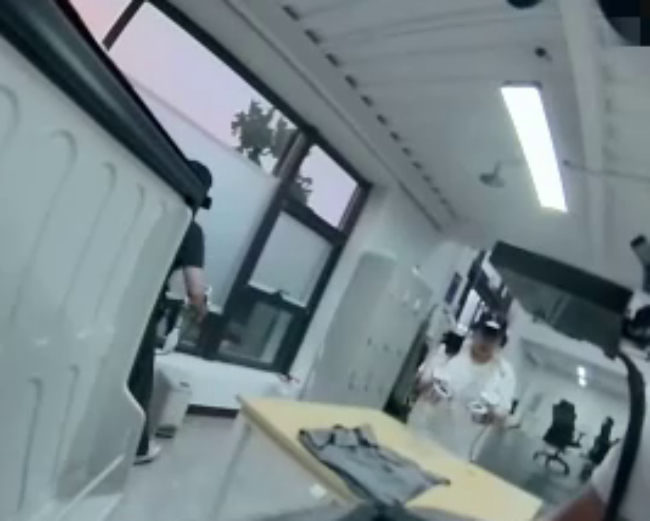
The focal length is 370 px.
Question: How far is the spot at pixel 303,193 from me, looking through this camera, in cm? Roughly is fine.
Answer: Roughly 292 centimeters.

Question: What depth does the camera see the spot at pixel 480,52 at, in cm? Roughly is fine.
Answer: Roughly 167 centimeters.

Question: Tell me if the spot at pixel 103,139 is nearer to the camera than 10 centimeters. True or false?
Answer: False

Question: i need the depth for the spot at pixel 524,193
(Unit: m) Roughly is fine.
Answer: Depth: 2.62 meters.

